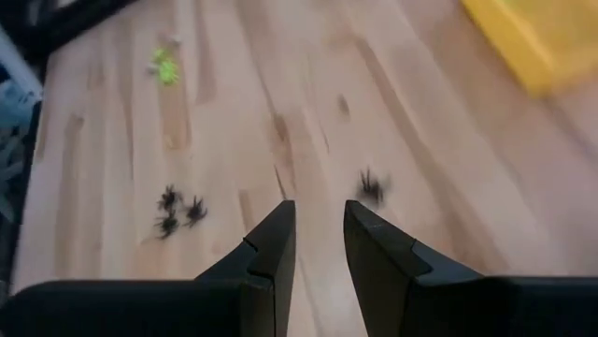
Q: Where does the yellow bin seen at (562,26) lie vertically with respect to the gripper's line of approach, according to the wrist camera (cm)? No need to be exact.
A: up by 8
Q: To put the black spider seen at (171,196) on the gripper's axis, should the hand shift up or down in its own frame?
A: down
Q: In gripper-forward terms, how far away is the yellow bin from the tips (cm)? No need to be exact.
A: 18
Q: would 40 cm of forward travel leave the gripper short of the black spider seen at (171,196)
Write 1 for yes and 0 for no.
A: 0
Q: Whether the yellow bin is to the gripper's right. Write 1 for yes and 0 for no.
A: 1
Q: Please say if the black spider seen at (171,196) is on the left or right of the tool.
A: left
